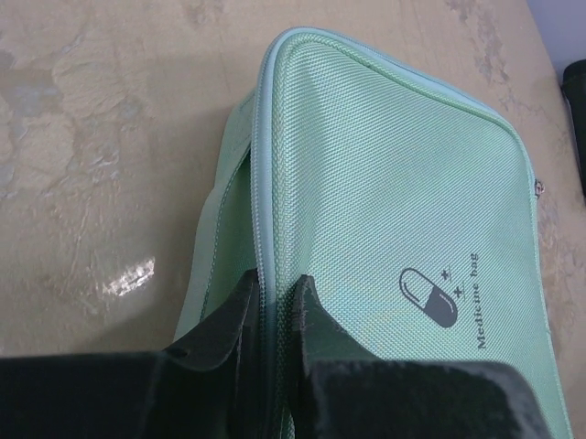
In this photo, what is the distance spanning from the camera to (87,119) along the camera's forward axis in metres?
0.191

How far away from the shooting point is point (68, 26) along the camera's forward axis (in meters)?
0.195

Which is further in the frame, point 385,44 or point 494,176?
point 385,44

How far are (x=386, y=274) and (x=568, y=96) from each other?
0.592 metres

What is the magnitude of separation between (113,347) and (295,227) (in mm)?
117

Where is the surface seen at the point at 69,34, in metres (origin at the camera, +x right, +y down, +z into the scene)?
(-0.127, -0.104, 0.194)

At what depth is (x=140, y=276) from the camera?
19.0 centimetres

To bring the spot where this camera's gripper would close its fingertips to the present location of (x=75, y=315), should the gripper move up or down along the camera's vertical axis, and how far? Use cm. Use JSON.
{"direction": "down", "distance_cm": 2.1}

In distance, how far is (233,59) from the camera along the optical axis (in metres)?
0.248

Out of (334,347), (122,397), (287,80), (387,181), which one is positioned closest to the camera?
(122,397)

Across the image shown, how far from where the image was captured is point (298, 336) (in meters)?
0.084

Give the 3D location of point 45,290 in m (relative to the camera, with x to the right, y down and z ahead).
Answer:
(-0.120, 0.032, 0.167)

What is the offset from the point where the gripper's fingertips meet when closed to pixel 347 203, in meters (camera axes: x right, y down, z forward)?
(0.030, -0.033, 0.015)

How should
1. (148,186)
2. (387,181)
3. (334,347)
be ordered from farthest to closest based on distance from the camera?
(148,186) → (387,181) → (334,347)

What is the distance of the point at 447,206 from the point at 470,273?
0.041 metres

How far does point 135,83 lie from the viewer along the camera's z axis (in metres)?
0.208

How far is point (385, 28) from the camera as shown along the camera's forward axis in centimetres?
35.2

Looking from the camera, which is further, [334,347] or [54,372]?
[334,347]

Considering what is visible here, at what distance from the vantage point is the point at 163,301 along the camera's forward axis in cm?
19.3

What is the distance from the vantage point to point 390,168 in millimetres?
183

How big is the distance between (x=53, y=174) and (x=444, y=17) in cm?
43.9

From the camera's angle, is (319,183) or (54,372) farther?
(319,183)

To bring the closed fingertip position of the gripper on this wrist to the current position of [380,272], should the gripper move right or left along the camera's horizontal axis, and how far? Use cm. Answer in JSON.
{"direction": "right", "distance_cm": 4.6}

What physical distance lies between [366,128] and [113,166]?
0.137 metres

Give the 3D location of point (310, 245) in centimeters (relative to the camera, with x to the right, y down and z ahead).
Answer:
(0.5, 0.9, 14.4)

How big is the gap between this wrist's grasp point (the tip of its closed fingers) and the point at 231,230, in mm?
32

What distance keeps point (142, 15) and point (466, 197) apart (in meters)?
0.229
